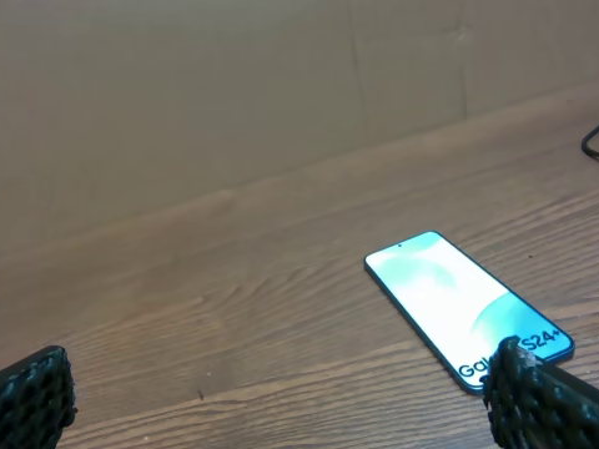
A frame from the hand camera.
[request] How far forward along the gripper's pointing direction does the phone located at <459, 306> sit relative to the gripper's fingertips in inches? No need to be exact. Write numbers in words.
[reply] seven inches
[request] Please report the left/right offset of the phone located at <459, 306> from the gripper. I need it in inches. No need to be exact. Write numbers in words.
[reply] six inches to the right
